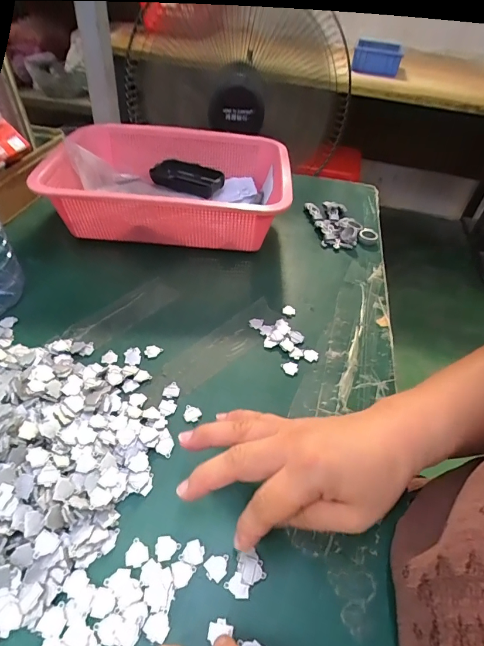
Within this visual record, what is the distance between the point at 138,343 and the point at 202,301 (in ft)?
0.288

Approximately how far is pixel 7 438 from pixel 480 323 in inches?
66.86

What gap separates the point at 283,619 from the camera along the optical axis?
0.225 m

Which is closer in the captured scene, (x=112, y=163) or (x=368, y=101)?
(x=112, y=163)

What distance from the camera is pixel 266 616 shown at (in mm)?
226

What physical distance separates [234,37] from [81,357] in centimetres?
147.3

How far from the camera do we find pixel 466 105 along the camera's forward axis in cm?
110.9

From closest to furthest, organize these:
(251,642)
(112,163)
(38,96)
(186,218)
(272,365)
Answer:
1. (251,642)
2. (272,365)
3. (186,218)
4. (112,163)
5. (38,96)

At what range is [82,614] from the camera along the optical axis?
0.219 m

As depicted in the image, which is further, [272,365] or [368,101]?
[368,101]

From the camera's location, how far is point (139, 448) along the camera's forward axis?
0.288 meters

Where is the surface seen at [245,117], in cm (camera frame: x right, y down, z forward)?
(0.5, -33.8, 62.4)

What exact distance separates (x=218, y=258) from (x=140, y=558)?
332mm

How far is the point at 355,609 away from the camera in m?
0.231

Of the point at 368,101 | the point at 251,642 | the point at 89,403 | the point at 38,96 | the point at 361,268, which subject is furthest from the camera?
the point at 38,96

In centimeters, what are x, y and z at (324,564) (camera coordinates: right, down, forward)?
(5.4, 15.8, 24.7)

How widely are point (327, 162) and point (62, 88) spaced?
1085 mm

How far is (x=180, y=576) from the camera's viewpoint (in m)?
0.237

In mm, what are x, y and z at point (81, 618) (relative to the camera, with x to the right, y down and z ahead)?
(-92, 170, 217)

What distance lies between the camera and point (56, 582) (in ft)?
0.745

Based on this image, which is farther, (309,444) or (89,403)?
(89,403)

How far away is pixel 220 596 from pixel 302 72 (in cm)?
86.5

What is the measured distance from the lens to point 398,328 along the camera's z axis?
1504mm
